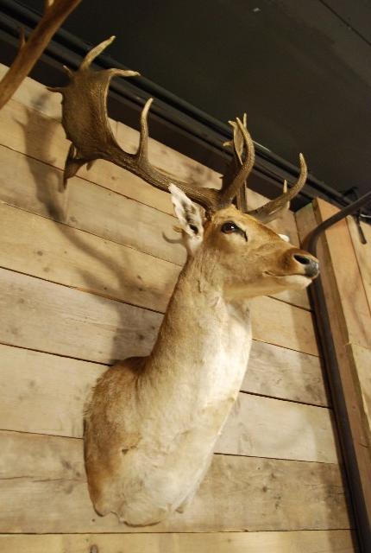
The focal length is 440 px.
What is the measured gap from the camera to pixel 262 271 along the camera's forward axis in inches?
49.7

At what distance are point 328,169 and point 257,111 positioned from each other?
674 millimetres

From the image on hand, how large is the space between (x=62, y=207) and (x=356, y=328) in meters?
1.50

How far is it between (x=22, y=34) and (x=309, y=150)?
5.79ft

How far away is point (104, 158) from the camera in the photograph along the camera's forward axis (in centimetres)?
153

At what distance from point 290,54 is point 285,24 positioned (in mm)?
153

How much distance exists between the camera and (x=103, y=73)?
149cm

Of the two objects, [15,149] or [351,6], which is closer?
[15,149]

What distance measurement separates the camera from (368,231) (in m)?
2.74

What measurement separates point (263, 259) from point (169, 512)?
75 centimetres

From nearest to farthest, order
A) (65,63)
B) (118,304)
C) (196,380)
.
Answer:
(196,380)
(118,304)
(65,63)

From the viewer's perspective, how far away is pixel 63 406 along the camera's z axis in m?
1.32

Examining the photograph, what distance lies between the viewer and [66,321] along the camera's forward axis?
4.73 feet

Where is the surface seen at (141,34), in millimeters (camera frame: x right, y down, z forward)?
(-198, -1074, 1954)

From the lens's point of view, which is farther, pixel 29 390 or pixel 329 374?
pixel 329 374

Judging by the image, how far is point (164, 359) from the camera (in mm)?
1246

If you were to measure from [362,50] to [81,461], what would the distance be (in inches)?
85.7

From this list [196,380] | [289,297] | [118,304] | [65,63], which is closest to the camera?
[196,380]

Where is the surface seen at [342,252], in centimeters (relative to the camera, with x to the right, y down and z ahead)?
(87, -13, 242)

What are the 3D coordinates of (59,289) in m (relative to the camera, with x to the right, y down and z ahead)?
(-0.42, 0.04, 1.48)

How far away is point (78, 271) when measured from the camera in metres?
1.55

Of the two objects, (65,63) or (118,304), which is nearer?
(118,304)

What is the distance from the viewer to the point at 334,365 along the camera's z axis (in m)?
2.06
